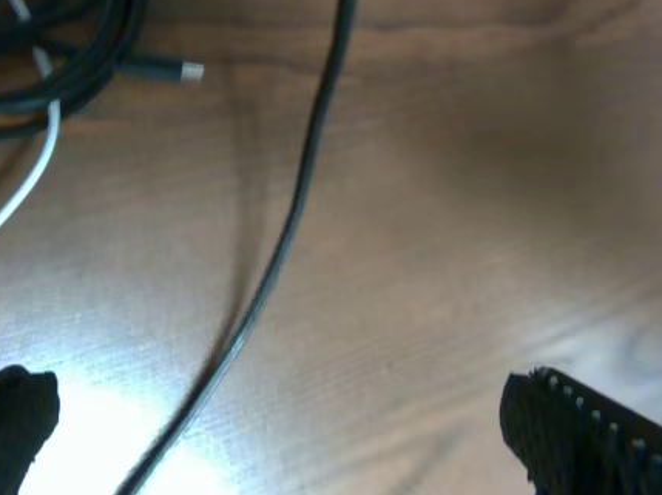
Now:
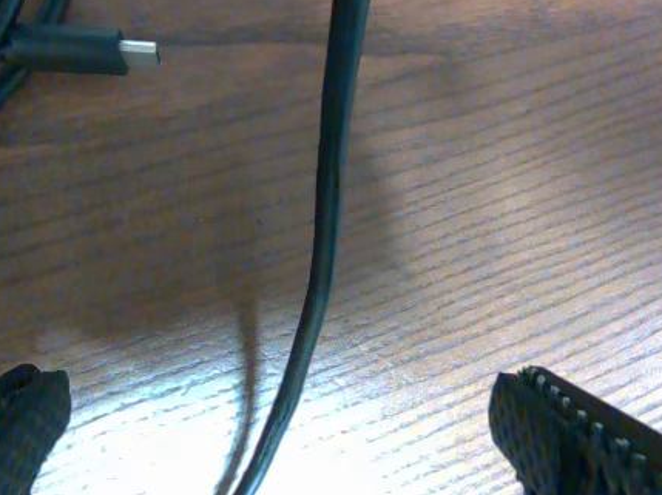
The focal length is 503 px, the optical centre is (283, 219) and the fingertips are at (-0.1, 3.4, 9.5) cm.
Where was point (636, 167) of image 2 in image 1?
[499, 173]
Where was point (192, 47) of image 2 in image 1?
[213, 64]
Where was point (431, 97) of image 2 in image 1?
[354, 106]
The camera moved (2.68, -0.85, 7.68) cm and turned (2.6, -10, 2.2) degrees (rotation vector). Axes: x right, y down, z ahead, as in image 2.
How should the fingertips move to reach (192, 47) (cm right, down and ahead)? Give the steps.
Same point in image 1: (213, 64)
Lens distortion: small
Corrected for the turn = (213, 64) rotated by (-2.6, 10, -2.2) degrees = (296, 91)
Shift in x = 296 − 192 = 104 px
Pixels from centre = 296 − 283 = 13 px
Depth = (focal length × move right − pixels from centre × move ahead) ÷ shift = (503 × 2.68 − 13 × 7.68) ÷ 104 = (1348.04 − 99.84) ÷ 104 = 1248.2 ÷ 104 = 12.0 cm
Right of the camera = (x − centre x) × depth ÷ focal length = (192 − 283) × 12.0 ÷ 503 = -2.2 cm
Down from the camera = (y − centre y) × depth ÷ focal length = (47 − 219) × 12.0 ÷ 503 = -4.1 cm
From the fingertips = (right, down, depth) − fingertips = (-2.2, -4.1, 12.0) − (-0.1, 3.4, 9.5) = (-2.1, -7.5, 2.5) cm
Is that point where the fingertips would close? no
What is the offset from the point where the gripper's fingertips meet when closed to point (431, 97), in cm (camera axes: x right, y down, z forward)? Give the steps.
Same point in image 1: (354, 106)
Lens distortion: small
Corrected for the turn = (354, 106) rotated by (-2.6, 10, -2.2) degrees = (441, 121)
Shift in y = 121 − 97 = 24 px
Pixels from centre = 121 − 219 = -98 px
Depth = (focal length × move down − pixels from centre × move ahead) ÷ shift = (503 × (-0.85) − (-98) × 7.68) ÷ 24 = (-427.55 − (-752.64)) ÷ 24 = 325.09 ÷ 24 = 13.5 cm
Right of the camera = (x − centre x) × depth ÷ focal length = (431 − 283) × 13.5 ÷ 503 = 4.0 cm
Down from the camera = (y − centre y) × depth ÷ focal length = (97 − 219) × 13.5 ÷ 503 = -3.3 cm
From the fingertips = (right, down, depth) − fingertips = (4.0, -3.3, 13.5) − (-0.1, 3.4, 9.5) = (4.1, -6.7, 4.0) cm
Is that point where the fingertips would close? no
